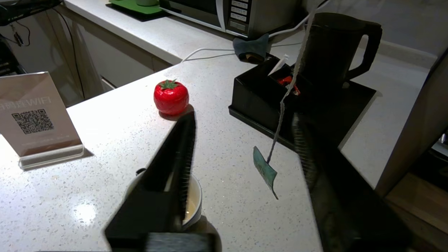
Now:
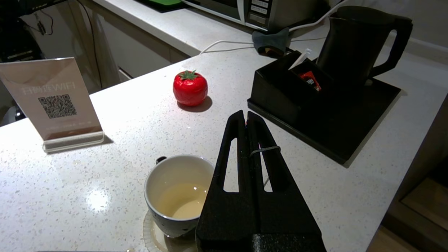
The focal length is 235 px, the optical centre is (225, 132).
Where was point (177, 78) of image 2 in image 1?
[157, 87]
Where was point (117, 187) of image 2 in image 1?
[98, 201]
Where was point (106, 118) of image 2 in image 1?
[86, 131]
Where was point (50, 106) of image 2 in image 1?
[25, 122]
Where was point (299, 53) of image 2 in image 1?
[277, 59]
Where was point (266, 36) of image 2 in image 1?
[247, 43]
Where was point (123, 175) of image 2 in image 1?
[103, 189]
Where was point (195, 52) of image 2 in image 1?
[176, 60]
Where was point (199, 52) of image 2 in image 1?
[180, 60]
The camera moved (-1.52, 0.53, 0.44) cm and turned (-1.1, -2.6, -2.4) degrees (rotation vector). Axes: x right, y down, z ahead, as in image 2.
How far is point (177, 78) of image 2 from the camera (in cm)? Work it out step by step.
Same point in image 1: (157, 87)
Lens distortion: small
Corrected for the turn = (157, 87) rotated by (1.1, 2.6, 2.4) degrees = (170, 80)
Parallax in x = 170 - 177 = -7 px, too small to triangulate
Depth by eye: about 49.9 cm
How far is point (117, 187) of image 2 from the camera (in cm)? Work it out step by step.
Same point in image 1: (98, 201)
Lens distortion: small
Corrected for the turn = (98, 201) rotated by (1.1, 2.6, 2.4) degrees = (109, 190)
Parallax in x = 109 - 117 = -8 px, too small to triangulate
Depth by eye: about 37.1 cm
